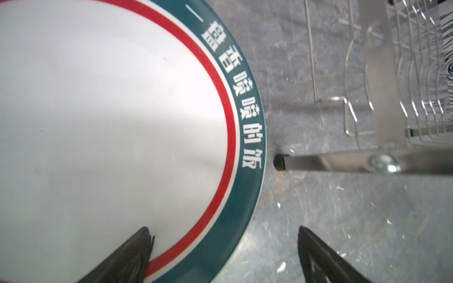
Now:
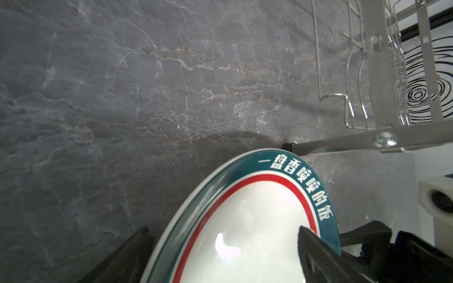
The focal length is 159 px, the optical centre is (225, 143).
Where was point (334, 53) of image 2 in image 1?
[341, 37]
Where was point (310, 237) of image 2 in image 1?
on the gripper
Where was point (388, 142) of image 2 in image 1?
[389, 168]
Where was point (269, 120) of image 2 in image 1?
hidden
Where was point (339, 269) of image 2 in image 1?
on the gripper
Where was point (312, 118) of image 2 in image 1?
[313, 119]
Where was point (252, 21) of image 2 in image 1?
[230, 20]
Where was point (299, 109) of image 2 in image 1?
[296, 111]
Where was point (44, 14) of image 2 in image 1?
out of view
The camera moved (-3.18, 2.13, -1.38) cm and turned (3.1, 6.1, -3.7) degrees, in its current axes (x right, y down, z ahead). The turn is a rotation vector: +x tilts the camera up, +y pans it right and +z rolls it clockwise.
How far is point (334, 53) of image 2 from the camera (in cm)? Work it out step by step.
Same point in image 1: (341, 37)
Lens distortion: small, but non-square pixels can throw off triangulation
Estimated depth ≈ 25.8 cm
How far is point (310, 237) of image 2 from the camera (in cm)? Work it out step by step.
Same point in image 1: it moves with the camera, so can't triangulate
Estimated depth ≈ 8.3 cm
